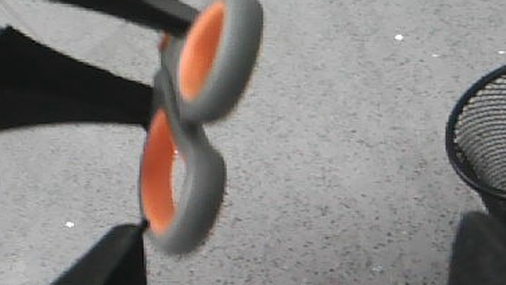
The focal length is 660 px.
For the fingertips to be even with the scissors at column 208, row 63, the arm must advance 7.6 cm.
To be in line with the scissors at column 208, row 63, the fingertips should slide 2.6 cm left.
